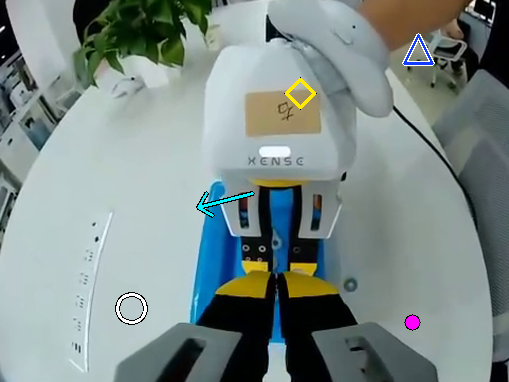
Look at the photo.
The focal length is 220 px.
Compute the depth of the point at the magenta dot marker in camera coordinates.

6.8 inches

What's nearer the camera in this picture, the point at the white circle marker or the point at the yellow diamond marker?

the point at the yellow diamond marker

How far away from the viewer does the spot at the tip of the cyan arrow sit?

12.1 inches

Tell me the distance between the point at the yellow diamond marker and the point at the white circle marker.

12.3 inches

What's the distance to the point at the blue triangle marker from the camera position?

69.9 inches

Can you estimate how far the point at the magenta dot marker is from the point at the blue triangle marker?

121.0 inches

